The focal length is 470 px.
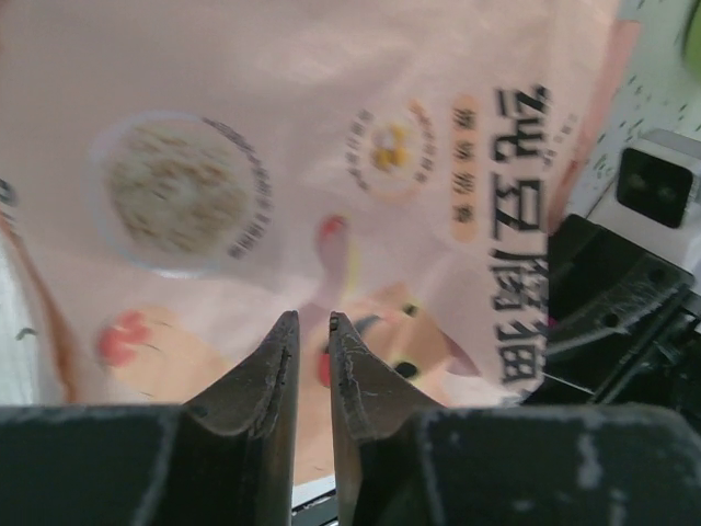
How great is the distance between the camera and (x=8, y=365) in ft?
0.63

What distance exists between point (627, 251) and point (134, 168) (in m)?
0.25

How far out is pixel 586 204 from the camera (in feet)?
1.42

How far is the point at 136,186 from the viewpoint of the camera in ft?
0.52

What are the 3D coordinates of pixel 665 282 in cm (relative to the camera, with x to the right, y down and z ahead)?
(15.5, 1.0, 24.2)

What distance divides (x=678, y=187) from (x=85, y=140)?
275 mm

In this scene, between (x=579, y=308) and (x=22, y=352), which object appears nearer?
(x=22, y=352)

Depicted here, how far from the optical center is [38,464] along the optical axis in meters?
0.03

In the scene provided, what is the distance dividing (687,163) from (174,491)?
285mm

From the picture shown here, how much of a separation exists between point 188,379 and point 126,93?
112 mm

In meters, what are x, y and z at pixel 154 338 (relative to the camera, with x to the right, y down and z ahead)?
(-0.077, 0.030, 0.180)

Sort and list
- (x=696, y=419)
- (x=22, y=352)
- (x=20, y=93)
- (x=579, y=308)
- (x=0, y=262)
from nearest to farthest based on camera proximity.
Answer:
(x=20, y=93) → (x=0, y=262) → (x=22, y=352) → (x=579, y=308) → (x=696, y=419)

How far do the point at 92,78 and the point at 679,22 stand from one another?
423 mm

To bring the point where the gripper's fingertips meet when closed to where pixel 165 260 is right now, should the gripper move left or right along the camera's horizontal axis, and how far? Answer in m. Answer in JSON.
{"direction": "left", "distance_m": 0.058}

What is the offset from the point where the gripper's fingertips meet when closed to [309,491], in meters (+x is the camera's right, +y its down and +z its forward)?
(-0.024, 0.175, 0.247)

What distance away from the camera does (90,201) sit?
0.509 feet

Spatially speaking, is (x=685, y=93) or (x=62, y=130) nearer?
(x=62, y=130)

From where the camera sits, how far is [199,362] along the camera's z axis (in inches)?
7.42

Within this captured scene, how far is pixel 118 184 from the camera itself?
0.509 feet

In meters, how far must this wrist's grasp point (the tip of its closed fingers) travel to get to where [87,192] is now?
0.09

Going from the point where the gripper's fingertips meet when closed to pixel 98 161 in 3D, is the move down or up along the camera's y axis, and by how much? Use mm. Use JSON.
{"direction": "up", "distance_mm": 52}

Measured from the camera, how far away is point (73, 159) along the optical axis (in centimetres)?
14.7

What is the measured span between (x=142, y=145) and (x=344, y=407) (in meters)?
0.12

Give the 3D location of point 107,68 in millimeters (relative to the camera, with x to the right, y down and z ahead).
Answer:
(-74, -60, 139)

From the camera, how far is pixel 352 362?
0.10 metres

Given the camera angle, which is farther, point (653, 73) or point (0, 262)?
point (653, 73)

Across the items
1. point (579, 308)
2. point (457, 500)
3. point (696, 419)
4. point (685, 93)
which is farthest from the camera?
point (685, 93)
